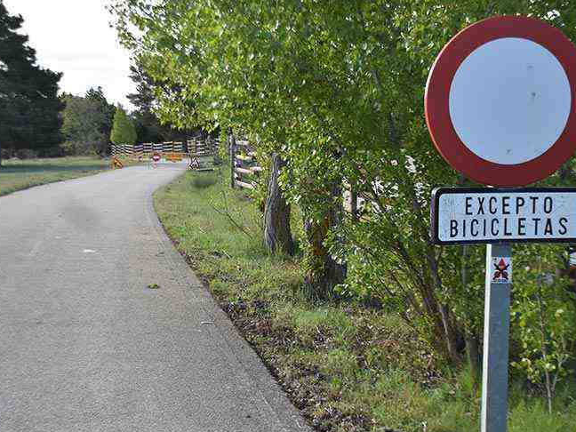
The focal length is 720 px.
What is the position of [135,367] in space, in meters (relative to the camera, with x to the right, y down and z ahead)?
(-1.32, 1.32, 6.14)

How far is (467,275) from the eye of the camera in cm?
547

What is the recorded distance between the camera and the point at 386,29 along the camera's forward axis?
5279 mm

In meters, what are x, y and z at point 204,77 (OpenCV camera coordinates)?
(-0.82, -1.35, 7.00)

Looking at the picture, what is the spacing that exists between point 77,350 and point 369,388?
2786 millimetres

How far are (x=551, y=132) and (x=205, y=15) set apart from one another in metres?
3.38

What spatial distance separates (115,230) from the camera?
51.2 feet

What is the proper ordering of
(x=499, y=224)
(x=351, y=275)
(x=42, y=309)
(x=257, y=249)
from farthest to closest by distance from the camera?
(x=257, y=249) → (x=42, y=309) → (x=351, y=275) → (x=499, y=224)

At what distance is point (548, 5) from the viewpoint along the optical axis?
200 inches

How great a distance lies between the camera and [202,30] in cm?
560

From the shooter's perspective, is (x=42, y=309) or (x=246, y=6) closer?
(x=246, y=6)

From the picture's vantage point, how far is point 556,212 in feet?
9.91

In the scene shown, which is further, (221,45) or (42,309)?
(42,309)

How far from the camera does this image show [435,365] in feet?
19.9

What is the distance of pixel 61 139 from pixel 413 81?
57.0m

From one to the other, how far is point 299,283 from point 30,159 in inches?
2954

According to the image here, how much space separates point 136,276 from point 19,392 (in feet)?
16.3

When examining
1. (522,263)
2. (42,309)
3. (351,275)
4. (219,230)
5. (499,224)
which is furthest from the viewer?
(219,230)

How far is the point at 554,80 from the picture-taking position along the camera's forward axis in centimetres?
296

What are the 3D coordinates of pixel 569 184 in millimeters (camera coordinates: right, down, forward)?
(2099, -234, 5552)

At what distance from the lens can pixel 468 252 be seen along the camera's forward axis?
535 centimetres

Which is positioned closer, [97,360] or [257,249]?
[97,360]

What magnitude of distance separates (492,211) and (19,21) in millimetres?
57937
